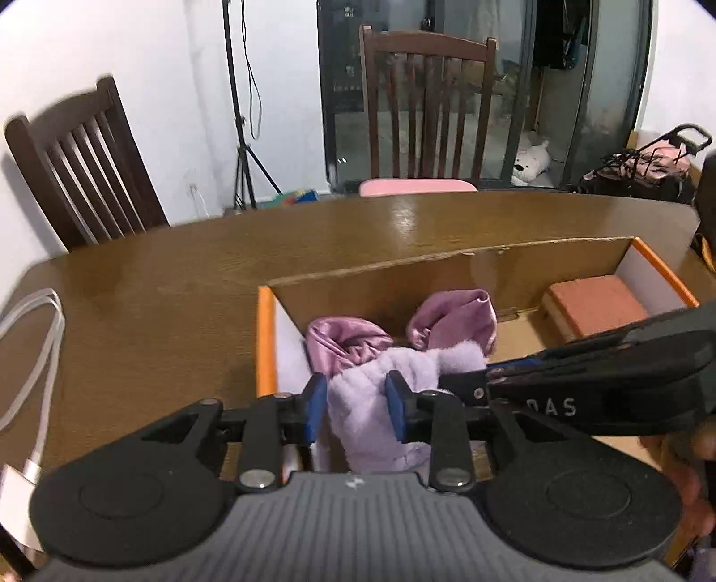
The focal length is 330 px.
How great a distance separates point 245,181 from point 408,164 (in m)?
0.849

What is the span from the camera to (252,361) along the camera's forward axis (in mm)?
232

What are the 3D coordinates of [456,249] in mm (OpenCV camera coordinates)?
(100, -50, 323)

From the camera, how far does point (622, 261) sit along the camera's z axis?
0.807ft

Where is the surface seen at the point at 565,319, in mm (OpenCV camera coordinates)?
(161, 16, 221)

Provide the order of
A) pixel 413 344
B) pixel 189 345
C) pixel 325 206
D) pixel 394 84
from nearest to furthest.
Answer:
1. pixel 413 344
2. pixel 189 345
3. pixel 325 206
4. pixel 394 84

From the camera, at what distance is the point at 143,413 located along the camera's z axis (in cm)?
19.7

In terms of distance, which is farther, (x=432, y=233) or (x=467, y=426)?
(x=432, y=233)

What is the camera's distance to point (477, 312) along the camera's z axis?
182mm

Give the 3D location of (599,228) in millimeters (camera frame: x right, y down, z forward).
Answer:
(334, -97, 364)

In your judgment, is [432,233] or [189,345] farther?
[432,233]

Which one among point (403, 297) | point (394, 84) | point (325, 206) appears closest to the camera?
point (403, 297)

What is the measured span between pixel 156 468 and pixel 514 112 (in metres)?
2.174

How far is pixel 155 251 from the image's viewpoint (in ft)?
1.097

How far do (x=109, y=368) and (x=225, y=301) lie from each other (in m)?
0.123

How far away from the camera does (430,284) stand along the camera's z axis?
217 mm

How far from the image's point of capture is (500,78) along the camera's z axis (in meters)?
1.509

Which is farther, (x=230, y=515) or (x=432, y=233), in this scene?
(x=432, y=233)

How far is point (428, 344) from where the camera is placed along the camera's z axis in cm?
19.0

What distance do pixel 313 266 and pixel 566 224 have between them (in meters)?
0.326

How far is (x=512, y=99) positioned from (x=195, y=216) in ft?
6.077

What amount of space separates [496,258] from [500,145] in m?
2.046

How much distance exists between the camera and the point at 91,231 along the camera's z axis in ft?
1.537
